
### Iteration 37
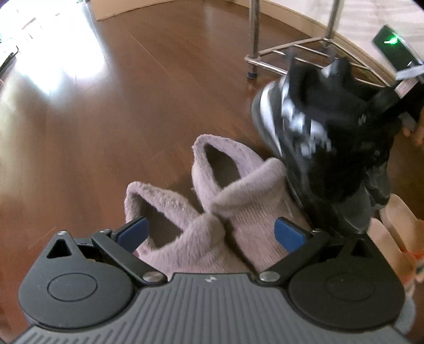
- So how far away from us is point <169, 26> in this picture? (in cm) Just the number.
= 70

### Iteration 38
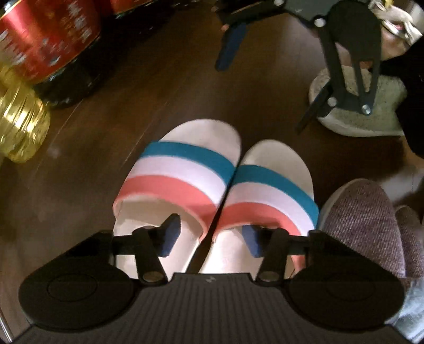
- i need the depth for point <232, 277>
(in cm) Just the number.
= 6
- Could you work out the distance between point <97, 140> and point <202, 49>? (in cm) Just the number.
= 24
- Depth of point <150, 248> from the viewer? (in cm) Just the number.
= 8

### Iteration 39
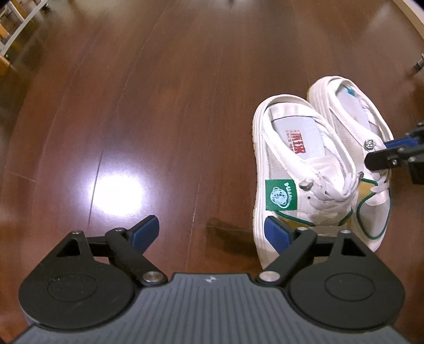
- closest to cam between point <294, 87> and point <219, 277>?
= point <219, 277>
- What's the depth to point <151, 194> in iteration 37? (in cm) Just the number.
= 26
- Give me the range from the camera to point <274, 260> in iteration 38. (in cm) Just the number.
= 7

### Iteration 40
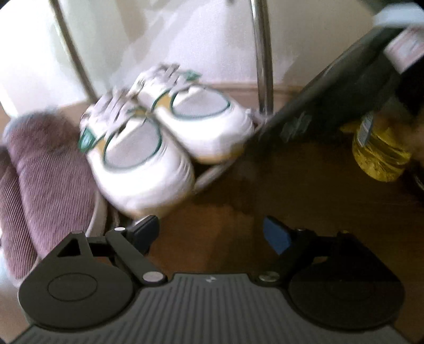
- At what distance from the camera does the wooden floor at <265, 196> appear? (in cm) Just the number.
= 28
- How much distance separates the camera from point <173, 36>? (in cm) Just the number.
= 29
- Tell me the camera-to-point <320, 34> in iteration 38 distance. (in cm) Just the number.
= 10
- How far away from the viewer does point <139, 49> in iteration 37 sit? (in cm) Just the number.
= 63
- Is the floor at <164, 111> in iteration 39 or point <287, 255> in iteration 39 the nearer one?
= point <287, 255> in iteration 39
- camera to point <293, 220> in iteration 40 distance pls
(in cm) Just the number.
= 25
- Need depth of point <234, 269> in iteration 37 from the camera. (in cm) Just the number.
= 24
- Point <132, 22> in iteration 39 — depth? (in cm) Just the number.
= 33
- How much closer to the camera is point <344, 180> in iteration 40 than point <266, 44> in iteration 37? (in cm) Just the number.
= 30
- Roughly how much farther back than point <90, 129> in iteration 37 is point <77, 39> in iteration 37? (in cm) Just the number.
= 40
